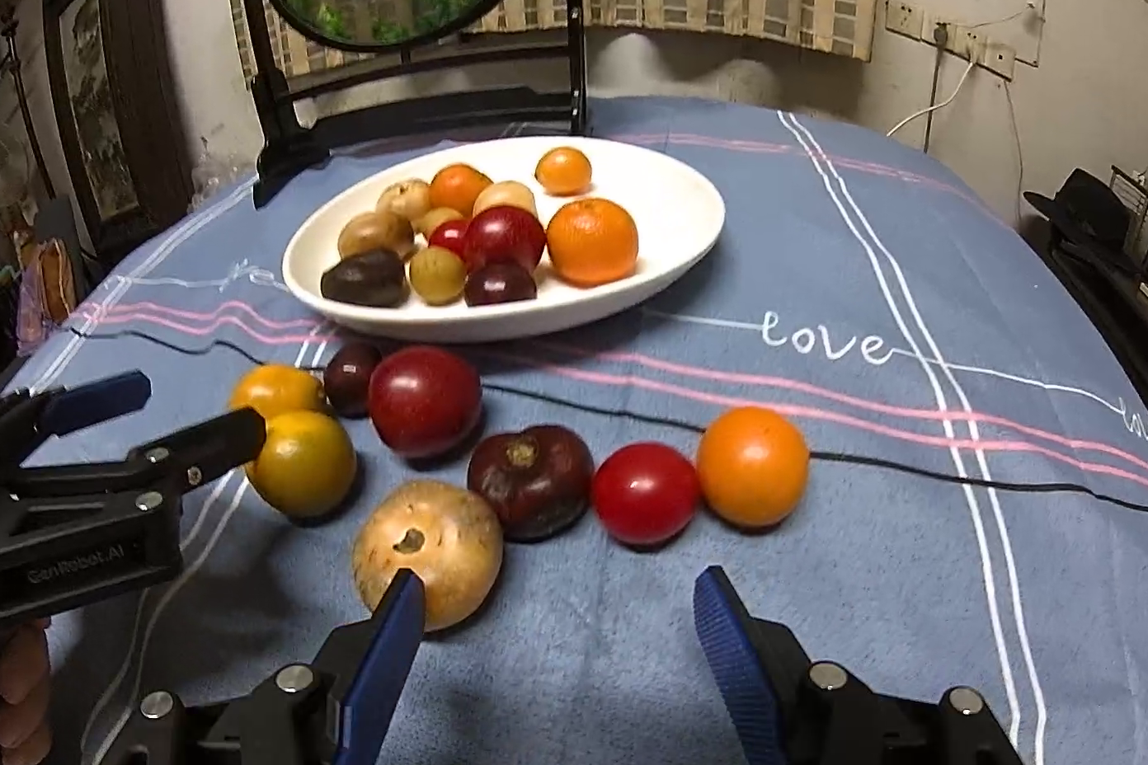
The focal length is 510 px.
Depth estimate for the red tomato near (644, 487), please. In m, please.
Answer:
0.146 m
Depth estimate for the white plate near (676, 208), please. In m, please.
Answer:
0.277 m
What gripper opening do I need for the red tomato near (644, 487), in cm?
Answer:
3.2 cm
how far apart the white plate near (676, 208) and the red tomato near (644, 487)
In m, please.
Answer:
0.209 m
